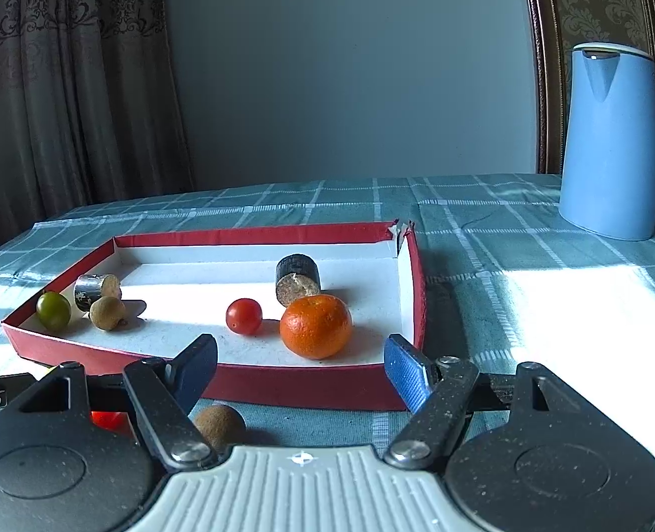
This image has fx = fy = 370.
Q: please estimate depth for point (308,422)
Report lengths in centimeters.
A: approx. 18.6 cm
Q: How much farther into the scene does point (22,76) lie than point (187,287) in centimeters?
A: approx. 33.2 cm
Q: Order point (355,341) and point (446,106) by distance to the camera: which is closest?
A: point (355,341)
